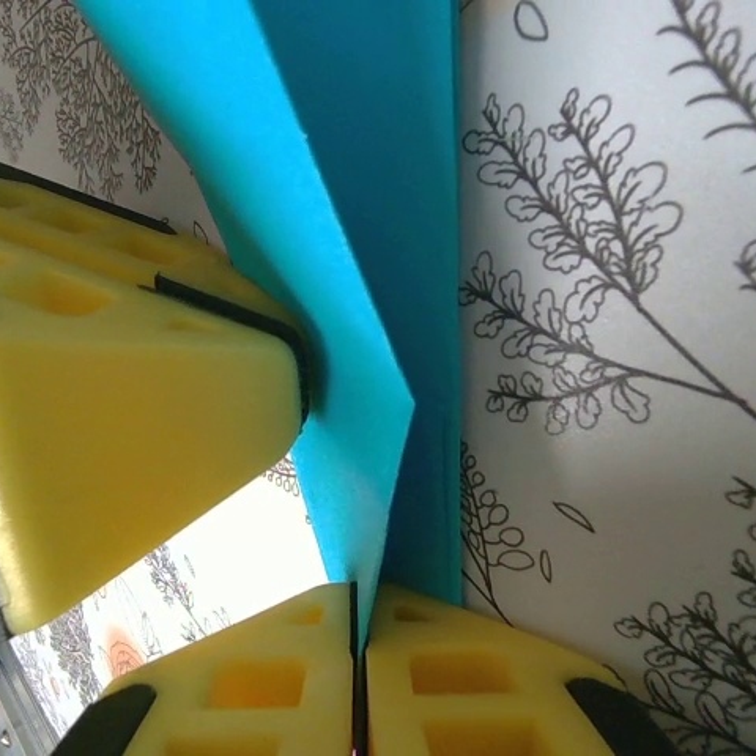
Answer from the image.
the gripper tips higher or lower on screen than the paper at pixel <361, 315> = lower
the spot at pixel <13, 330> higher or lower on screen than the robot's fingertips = higher
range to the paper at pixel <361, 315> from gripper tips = 5 cm
